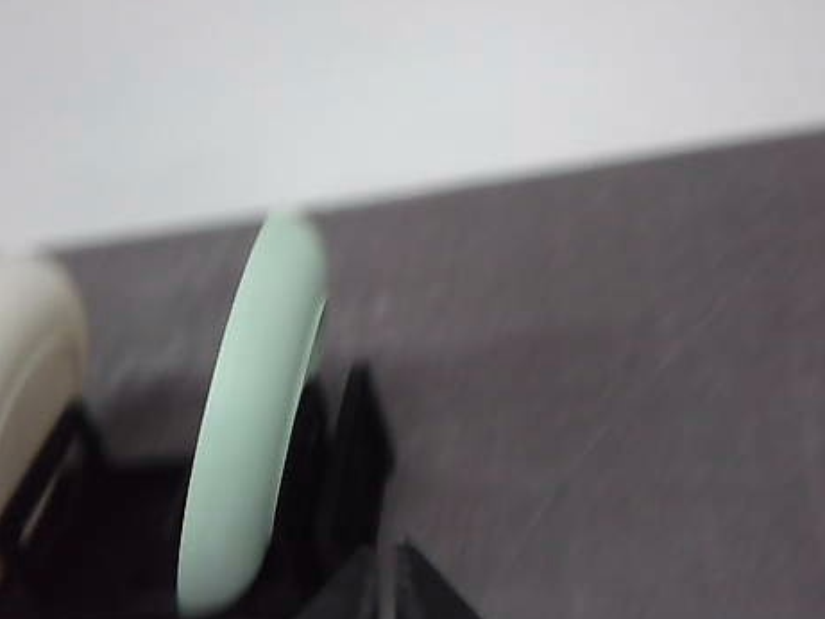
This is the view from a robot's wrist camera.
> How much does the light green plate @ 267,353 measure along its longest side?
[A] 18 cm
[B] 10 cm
[A]
